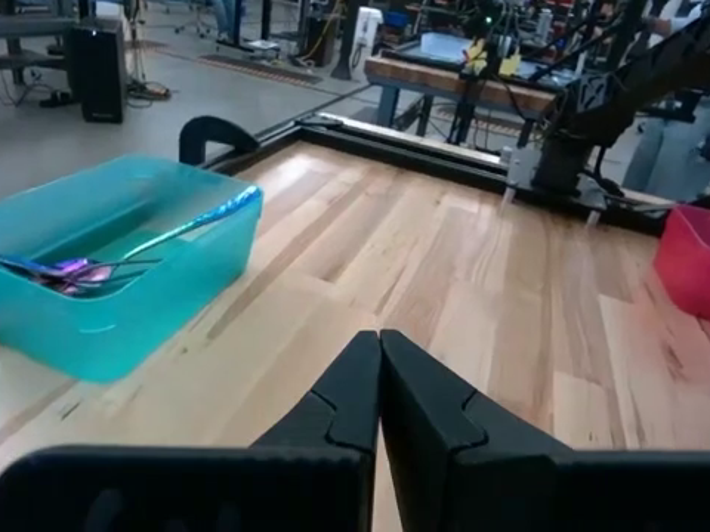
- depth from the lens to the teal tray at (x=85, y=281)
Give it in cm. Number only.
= 31
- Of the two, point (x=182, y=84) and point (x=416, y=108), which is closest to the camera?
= point (x=416, y=108)
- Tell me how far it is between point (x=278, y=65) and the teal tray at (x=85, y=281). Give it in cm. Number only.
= 571
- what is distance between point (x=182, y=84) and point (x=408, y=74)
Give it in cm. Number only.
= 343
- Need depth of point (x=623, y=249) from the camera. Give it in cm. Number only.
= 57
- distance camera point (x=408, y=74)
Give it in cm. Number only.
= 165
